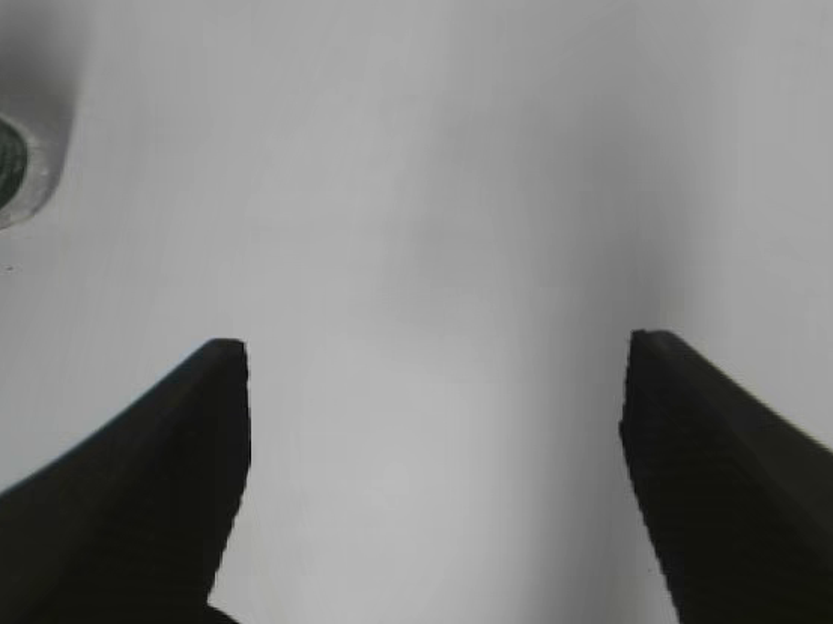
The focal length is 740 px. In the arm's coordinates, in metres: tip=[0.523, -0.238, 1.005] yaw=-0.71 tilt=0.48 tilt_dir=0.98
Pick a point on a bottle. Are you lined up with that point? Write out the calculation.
Bottle: at (8, 173)
Spot straight below the gripper: (459, 313)
Error right in the picture ≈ -0.189 m
Error up in the picture ≈ 0.062 m
Picture right, in the arm's axes = (cos(yaw), sin(yaw)) = (cos(-0.71), sin(-0.71)) = (0.758, -0.652)
Picture up, in the arm's axes = (-sin(yaw), cos(yaw)) = (0.652, 0.758)
Move = error right × picture right + error up × picture up = -0.189 × (0.758, -0.652) + 0.062 × (0.652, 0.758) = (-0.103, 0.170) m
Goal = tip + move = (0.523, -0.238) + (-0.103, 0.170) = (0.420, -0.068) m
Distance to move = √((-0.103)² + 0.170²) = 0.199 m
Lined up (within 0.02 m)? 0.199 ≥ 0.02, so no
